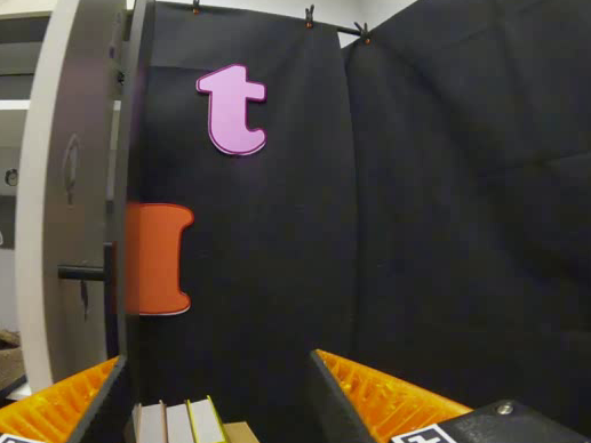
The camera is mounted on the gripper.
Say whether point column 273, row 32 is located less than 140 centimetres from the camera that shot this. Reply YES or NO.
YES
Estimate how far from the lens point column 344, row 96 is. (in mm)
965 millimetres
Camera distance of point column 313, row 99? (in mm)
945 millimetres
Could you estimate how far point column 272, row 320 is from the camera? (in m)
0.895 metres
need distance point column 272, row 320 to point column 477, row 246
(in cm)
52.3 centimetres
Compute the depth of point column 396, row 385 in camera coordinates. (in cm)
11.9 centimetres
